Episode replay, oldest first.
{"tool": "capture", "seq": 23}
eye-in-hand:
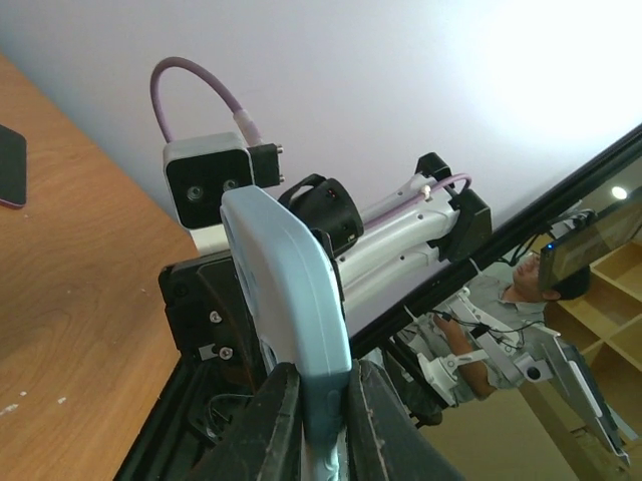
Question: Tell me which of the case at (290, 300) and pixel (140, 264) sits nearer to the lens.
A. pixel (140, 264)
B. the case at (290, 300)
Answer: B. the case at (290, 300)

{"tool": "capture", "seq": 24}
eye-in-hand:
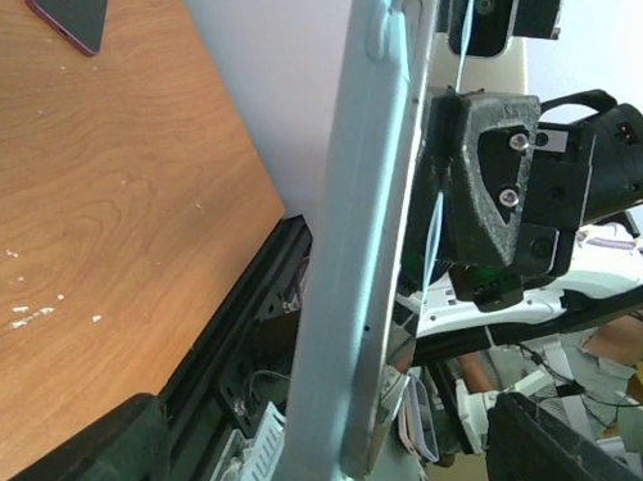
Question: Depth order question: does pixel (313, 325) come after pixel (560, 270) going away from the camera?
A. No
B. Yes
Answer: A. No

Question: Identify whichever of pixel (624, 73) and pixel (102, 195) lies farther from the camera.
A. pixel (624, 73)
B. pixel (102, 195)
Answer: A. pixel (624, 73)

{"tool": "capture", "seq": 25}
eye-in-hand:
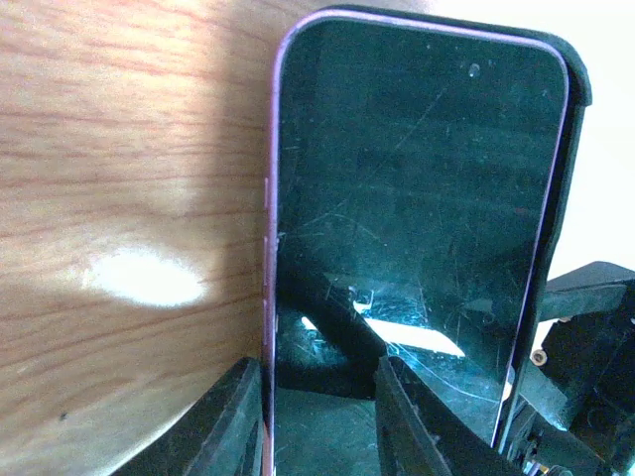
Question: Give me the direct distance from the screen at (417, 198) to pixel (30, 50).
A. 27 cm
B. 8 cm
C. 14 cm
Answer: B. 8 cm

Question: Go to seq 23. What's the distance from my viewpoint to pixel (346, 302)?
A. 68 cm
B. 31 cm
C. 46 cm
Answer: C. 46 cm

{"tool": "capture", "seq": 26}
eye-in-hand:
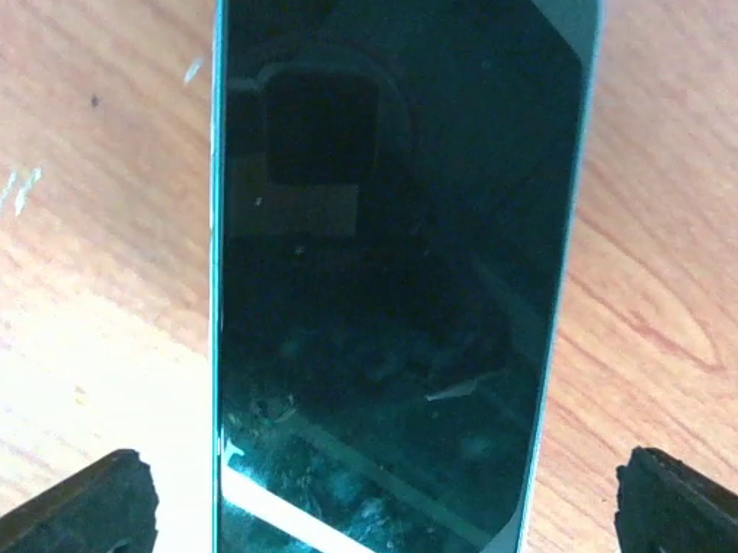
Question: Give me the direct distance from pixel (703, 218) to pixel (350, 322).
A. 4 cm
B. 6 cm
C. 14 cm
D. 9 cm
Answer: D. 9 cm

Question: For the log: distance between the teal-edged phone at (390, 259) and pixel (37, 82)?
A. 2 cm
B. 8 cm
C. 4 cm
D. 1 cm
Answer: B. 8 cm

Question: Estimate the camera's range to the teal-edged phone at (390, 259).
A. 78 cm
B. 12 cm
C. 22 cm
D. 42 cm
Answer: B. 12 cm

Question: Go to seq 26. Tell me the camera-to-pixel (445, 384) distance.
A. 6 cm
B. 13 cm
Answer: B. 13 cm

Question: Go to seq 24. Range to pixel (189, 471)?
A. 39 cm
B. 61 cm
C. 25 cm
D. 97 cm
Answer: A. 39 cm

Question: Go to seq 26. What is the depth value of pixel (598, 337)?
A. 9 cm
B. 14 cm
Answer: B. 14 cm

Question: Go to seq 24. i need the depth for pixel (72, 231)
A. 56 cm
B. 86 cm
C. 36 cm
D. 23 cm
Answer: C. 36 cm

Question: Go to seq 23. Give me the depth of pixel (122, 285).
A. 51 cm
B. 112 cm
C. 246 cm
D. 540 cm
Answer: A. 51 cm

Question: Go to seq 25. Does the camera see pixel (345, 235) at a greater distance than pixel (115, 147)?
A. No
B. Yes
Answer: B. Yes

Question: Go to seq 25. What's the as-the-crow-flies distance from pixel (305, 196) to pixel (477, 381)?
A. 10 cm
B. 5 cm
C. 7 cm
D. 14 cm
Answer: C. 7 cm

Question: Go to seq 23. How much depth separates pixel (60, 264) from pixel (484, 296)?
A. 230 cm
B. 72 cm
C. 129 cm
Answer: C. 129 cm

